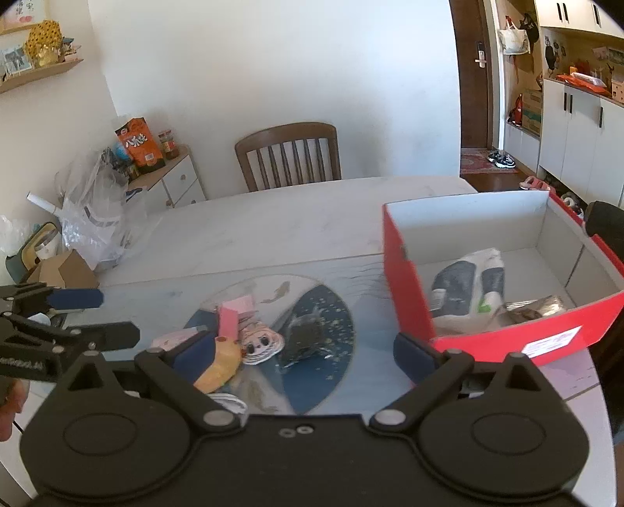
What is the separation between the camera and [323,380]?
0.992 ft

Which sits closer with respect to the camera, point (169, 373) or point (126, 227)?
point (169, 373)

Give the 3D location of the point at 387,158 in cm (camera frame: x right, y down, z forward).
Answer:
(37.9, -50.2, 125.6)

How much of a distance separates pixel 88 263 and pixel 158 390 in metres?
0.665

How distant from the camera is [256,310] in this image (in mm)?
405

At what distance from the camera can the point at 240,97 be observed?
1.097 meters

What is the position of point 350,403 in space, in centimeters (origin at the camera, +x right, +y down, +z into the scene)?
(4.5, 14.2, 27.5)

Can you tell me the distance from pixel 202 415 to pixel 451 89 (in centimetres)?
141.8

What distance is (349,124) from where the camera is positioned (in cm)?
116.5

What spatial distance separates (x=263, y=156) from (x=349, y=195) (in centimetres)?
80.5

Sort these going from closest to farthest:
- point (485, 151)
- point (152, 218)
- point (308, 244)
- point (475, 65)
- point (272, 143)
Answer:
point (308, 244) < point (152, 218) < point (272, 143) < point (475, 65) < point (485, 151)

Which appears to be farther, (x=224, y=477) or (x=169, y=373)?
(x=169, y=373)

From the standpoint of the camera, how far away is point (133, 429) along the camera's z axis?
0.145ft

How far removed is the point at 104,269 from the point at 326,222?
54.1 centimetres

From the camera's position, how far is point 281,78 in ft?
3.413

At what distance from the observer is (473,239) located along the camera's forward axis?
1.230 feet

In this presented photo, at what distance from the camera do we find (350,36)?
90.0 centimetres

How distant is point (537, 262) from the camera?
35.2 centimetres

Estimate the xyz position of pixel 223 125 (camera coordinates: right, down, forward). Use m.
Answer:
(-0.382, -0.646, 1.183)

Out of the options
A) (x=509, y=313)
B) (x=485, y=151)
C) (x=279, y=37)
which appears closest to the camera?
(x=509, y=313)

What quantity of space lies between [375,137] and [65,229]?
4.004ft

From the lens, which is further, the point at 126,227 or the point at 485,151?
the point at 485,151

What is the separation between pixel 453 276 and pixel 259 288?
0.276 metres
